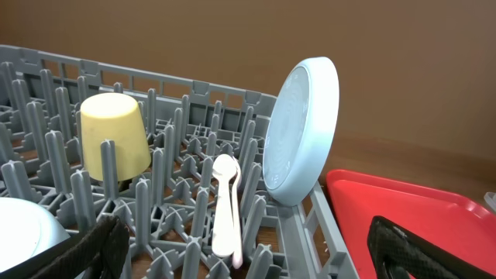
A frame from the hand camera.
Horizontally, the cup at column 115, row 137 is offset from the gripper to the left.
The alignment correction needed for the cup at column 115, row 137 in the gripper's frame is 0.139m to the left and 0.040m down.
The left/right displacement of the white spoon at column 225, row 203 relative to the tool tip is 0.026m to the left.
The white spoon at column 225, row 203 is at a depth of 0.292m.
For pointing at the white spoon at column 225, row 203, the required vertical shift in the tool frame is down.
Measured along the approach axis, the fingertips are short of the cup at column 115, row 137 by 0.165m.
